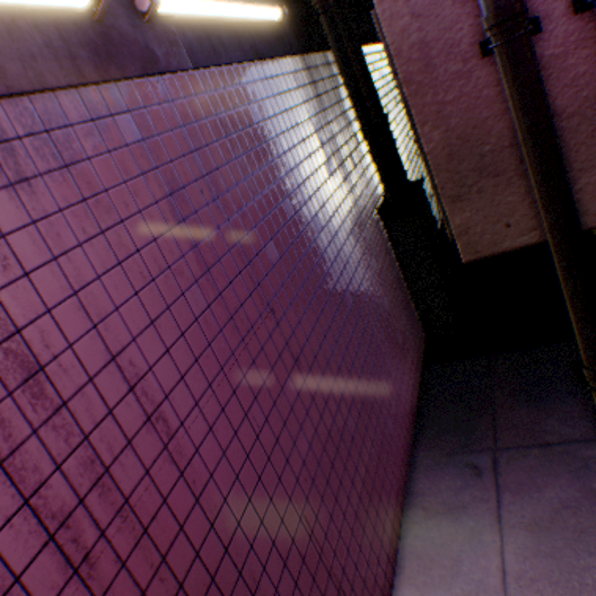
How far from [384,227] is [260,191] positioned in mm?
2712

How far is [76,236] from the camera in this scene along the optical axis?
5.85 feet

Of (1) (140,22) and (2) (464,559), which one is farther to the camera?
(2) (464,559)

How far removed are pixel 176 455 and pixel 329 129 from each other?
4.00m

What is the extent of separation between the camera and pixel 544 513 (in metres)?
3.71

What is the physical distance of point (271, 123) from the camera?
378cm

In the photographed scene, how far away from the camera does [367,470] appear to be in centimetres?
373

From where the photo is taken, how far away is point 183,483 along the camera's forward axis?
197 cm

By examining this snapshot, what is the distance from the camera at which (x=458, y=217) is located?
4.08m

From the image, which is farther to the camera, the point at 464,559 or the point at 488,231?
the point at 488,231

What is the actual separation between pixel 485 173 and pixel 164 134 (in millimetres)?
2488

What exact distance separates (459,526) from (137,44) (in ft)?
12.5

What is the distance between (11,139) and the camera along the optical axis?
163cm

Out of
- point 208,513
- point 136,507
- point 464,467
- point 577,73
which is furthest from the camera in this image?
point 464,467

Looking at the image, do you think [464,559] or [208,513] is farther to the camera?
[464,559]

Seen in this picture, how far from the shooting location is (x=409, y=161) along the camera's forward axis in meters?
9.13

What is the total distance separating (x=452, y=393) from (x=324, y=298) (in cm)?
223

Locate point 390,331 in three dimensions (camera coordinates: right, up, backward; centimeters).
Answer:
(92, -34, -524)

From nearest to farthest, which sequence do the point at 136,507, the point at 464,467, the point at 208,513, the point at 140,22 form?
the point at 136,507
the point at 208,513
the point at 140,22
the point at 464,467

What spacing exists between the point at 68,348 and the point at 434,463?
3.72m

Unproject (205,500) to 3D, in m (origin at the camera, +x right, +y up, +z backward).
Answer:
(-0.39, -0.84, -2.07)

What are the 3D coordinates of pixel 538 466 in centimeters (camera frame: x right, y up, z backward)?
(183, -130, -410)

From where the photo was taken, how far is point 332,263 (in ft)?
13.8
